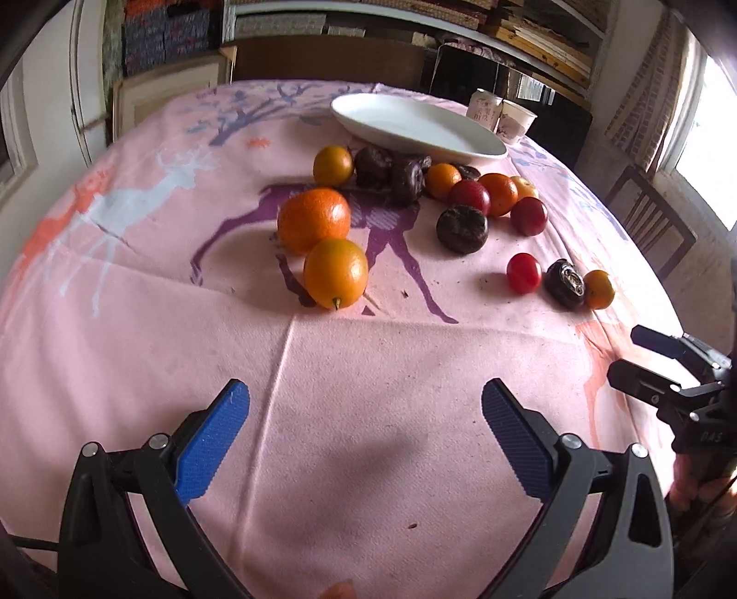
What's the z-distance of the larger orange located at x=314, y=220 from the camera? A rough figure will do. Around 15 centimeters
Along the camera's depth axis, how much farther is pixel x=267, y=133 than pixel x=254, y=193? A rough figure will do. Around 8 centimeters
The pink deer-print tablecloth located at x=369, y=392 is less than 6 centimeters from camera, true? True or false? False
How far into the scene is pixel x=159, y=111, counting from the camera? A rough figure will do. Around 35 centimeters
